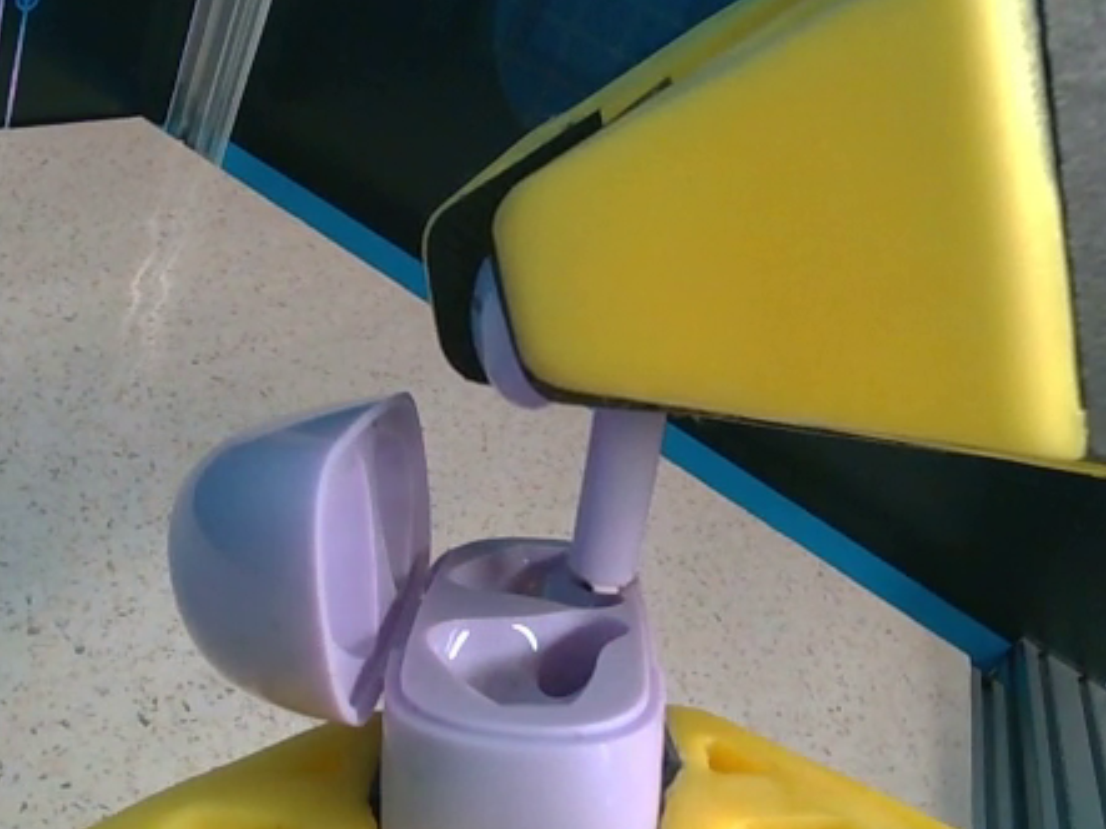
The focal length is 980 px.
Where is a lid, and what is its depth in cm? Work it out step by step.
Pixel: (298, 530)
Edge pixels: (299, 420), (299, 710)
Size in the image = 710 - 420 = 290 px
Physical size: about 2.2 cm
Depth = focal length * physical size / size in the image = 980 * 2.2 / 290 = 7.4 cm
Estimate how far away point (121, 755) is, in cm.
32.2
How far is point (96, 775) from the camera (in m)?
0.313
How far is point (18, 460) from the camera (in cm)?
40.8
